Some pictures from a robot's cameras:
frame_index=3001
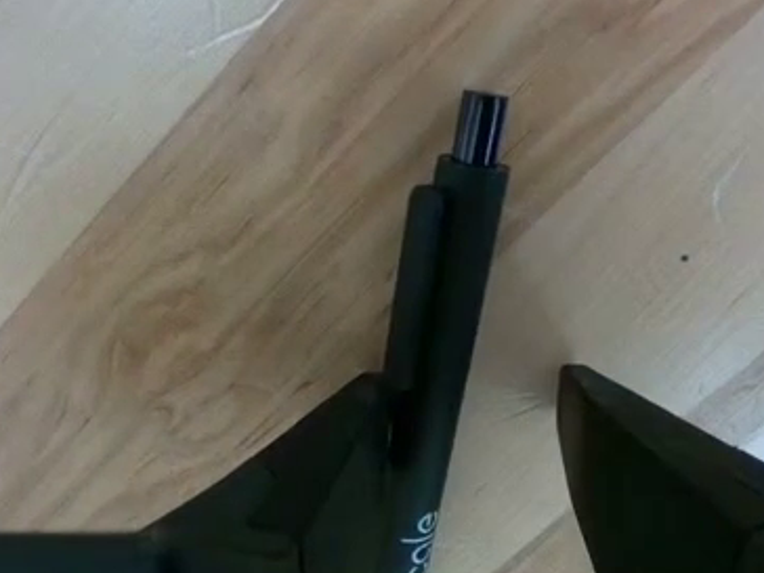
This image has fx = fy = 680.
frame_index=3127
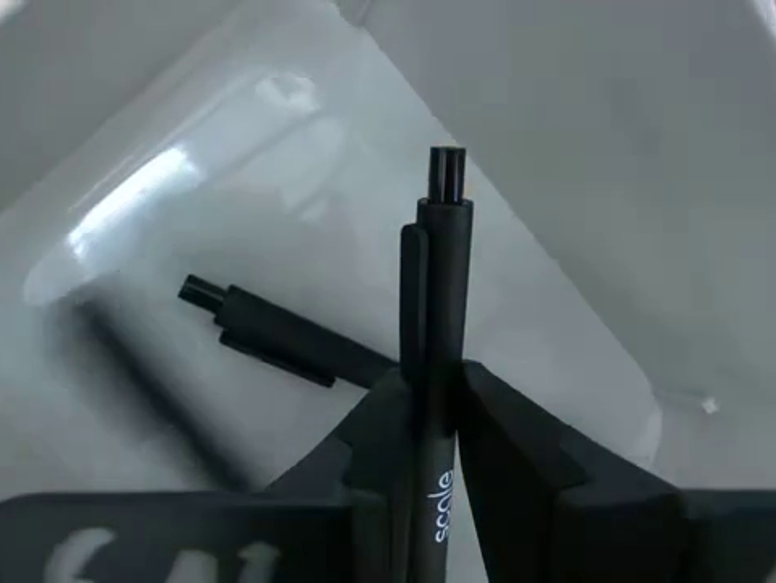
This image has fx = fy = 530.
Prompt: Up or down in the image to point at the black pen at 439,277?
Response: It has to go up to point at the black pen at 439,277.

